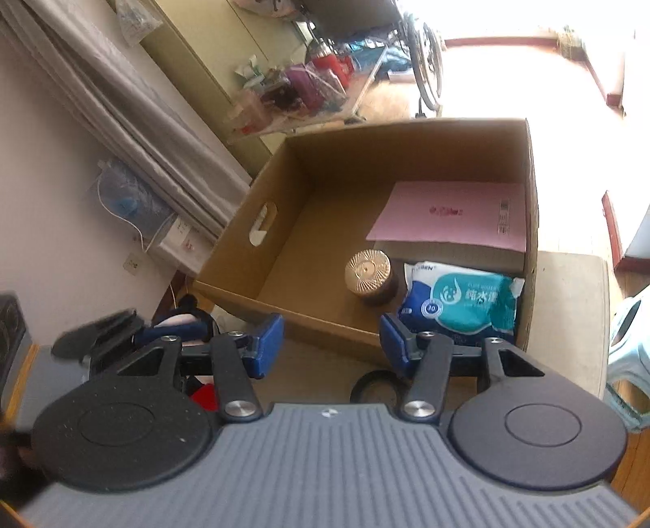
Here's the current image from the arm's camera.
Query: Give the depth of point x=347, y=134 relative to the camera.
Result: Somewhere near 41.8 cm.
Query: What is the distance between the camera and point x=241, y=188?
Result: Around 135.4 cm.
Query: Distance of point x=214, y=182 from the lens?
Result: About 127.3 cm.
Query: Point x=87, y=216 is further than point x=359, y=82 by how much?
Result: By about 14.7 cm.
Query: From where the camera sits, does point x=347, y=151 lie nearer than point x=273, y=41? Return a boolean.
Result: true
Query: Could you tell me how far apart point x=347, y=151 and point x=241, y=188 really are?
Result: roughly 102.0 cm
